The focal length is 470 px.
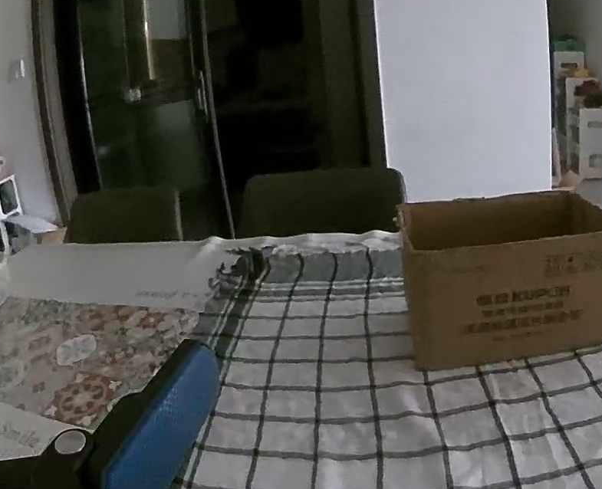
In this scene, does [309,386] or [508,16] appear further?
[508,16]

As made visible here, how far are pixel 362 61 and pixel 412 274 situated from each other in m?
1.240

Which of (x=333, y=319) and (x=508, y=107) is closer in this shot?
(x=333, y=319)

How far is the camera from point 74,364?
61.4 cm

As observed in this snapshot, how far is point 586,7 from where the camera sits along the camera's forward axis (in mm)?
3186

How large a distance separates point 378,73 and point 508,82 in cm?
44.3

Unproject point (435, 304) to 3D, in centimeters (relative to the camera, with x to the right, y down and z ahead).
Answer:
(13.3, 6.1, 45.4)

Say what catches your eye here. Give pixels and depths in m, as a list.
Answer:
- checked cloth (379,470): 0.376 m
- patterned mat (96,356): 0.630 m
- brown box (510,283): 0.433 m

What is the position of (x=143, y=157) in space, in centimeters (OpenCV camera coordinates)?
(-70.6, -36.3, 198.3)

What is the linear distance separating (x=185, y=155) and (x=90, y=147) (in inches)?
20.01

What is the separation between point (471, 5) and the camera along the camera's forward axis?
133.4 centimetres

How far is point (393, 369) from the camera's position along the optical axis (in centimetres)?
51.1

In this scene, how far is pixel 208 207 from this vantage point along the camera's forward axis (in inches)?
77.90

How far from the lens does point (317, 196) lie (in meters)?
0.998

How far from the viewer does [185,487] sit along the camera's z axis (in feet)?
1.280

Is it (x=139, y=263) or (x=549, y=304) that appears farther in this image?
(x=139, y=263)

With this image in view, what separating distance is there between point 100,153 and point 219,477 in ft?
6.341

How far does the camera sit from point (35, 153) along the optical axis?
6.459 feet
